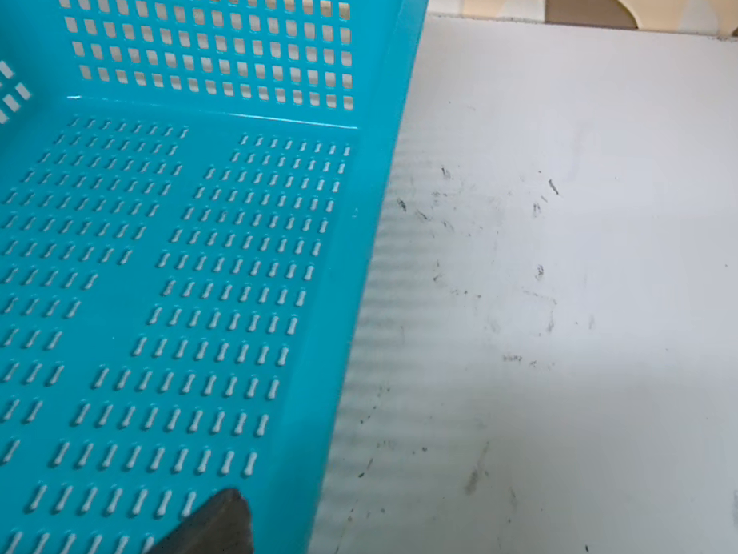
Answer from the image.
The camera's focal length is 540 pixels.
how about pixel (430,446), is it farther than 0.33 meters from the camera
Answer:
No
